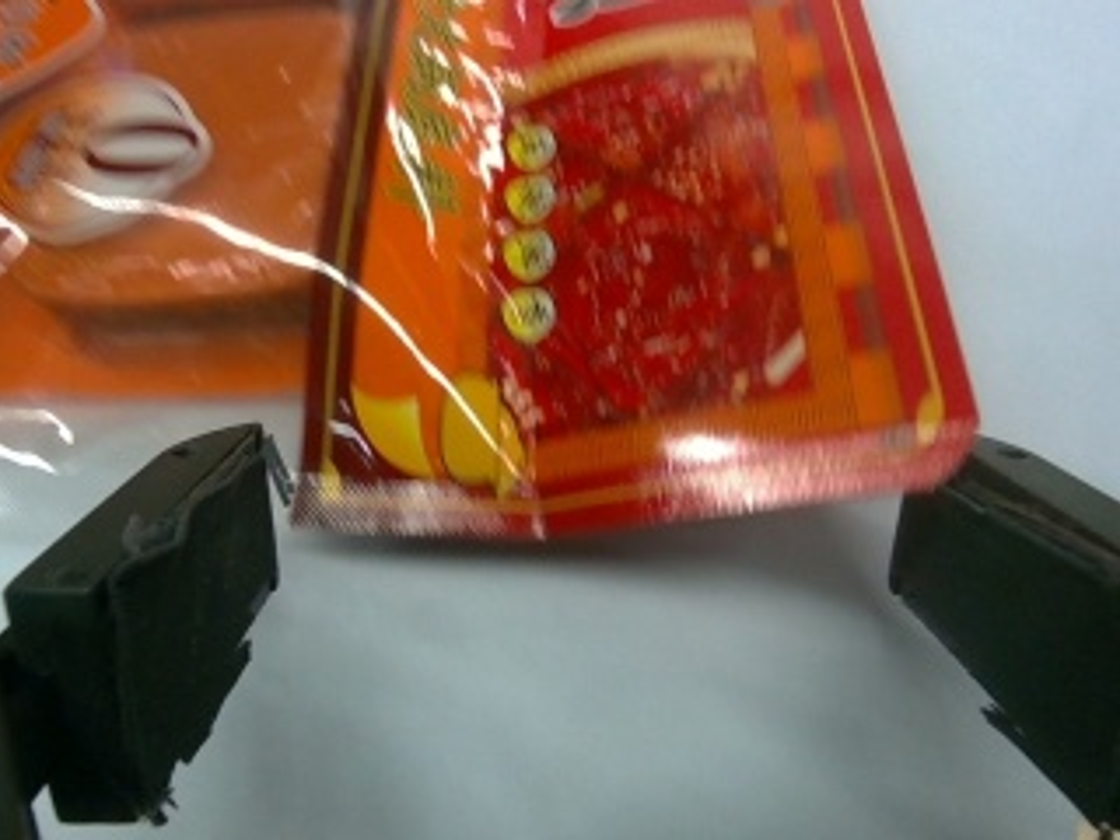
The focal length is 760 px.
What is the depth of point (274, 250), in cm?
11.9
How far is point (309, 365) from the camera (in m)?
0.113
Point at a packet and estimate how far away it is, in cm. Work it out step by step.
Location: (635, 316)
Edge pixels: (330, 269), (936, 269)
Size in the image = 936 - 330 = 606 px
Physical size ≈ 8.4 cm
Distance = focal length × physical size / size in the image = 760 × 8.4 / 606 = 10.5 cm
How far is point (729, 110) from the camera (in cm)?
12.1
